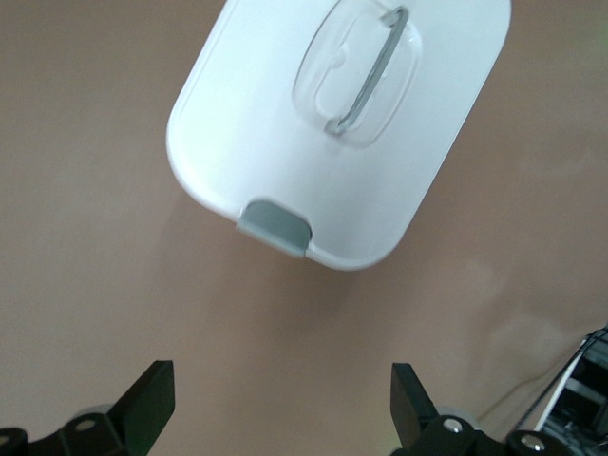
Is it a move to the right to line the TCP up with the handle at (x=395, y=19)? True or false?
True.
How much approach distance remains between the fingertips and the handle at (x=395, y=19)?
19.1 centimeters.
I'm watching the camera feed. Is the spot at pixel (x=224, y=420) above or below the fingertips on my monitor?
Below.
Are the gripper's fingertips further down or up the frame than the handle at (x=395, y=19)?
Down.
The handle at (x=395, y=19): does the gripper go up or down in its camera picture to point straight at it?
Up.
